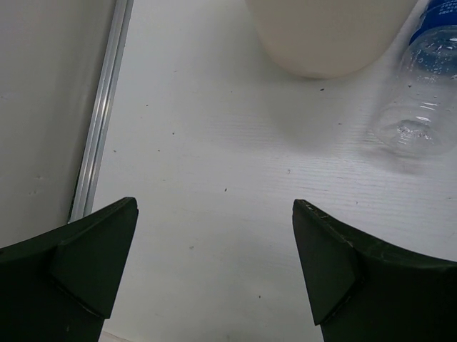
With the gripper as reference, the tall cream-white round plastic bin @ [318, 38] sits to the right.
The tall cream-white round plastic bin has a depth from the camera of twenty-four centimetres.
